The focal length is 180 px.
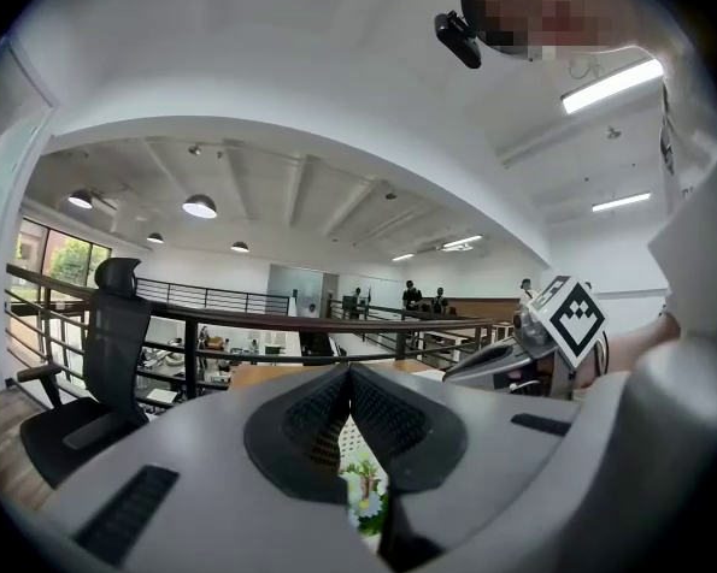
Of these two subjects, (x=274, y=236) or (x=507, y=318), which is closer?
(x=507, y=318)

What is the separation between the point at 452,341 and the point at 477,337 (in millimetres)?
601

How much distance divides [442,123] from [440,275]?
5051 mm

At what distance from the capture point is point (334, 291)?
6.859 meters

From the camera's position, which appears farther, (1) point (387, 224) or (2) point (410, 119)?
(1) point (387, 224)

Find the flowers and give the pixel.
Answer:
(364,489)

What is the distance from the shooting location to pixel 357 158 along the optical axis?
3.958 ft

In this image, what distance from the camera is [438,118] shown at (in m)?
1.678

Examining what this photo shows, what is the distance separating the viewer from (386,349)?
3.816m

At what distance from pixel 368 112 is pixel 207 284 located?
6988mm

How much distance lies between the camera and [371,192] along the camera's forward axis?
13.131ft

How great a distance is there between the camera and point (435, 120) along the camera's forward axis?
165.4 cm

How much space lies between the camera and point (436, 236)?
5548mm

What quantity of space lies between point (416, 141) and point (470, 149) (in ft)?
3.961

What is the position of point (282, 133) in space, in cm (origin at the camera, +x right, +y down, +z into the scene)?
(-50.6, -104.7, 94.0)

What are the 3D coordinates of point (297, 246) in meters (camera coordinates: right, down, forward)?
(-2.286, -1.503, 6.438)

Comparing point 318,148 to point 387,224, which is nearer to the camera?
point 318,148

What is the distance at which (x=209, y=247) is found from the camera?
508.0cm
